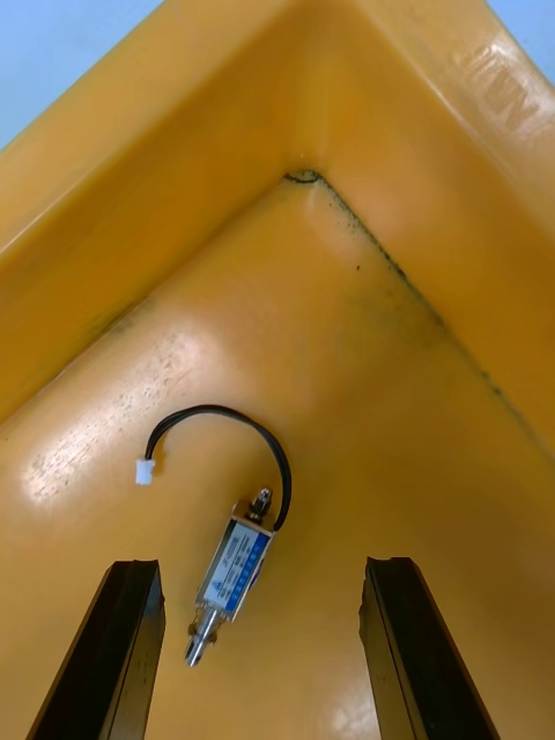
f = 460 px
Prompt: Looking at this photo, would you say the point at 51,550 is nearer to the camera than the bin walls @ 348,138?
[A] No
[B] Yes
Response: A

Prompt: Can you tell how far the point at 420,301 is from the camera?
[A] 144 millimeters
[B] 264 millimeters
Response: A

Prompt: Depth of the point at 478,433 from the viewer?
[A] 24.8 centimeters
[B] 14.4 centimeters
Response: B

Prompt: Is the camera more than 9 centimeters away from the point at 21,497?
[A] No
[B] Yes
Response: B

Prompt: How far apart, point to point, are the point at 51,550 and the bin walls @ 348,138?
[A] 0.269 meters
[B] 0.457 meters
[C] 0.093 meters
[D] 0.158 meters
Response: D

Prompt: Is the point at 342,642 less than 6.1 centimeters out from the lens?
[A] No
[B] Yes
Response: A

